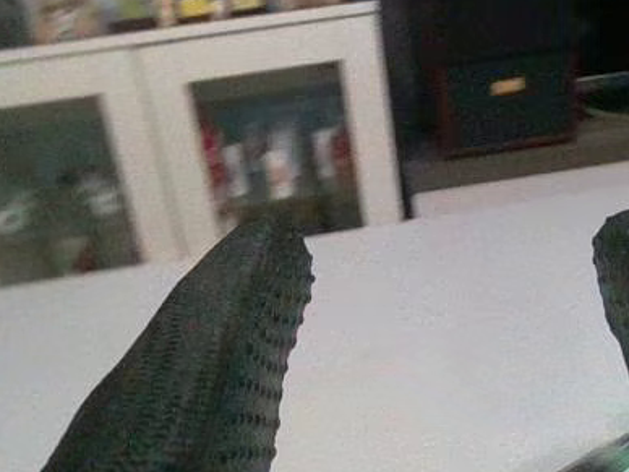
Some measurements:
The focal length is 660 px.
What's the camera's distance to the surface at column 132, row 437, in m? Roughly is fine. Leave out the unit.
0.06
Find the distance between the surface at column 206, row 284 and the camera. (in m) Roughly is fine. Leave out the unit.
0.08
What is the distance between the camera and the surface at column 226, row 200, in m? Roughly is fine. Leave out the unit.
1.12
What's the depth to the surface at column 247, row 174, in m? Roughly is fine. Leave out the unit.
1.14
